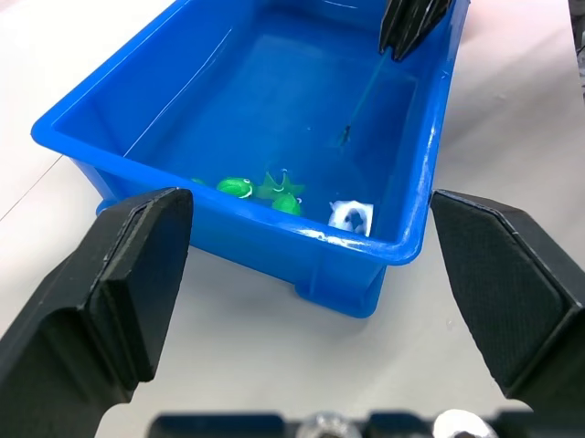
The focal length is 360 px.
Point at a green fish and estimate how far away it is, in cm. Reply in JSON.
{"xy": [285, 203], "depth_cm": 23.3}
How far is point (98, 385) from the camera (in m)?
0.06
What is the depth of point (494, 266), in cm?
7.1
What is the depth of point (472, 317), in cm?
7.9
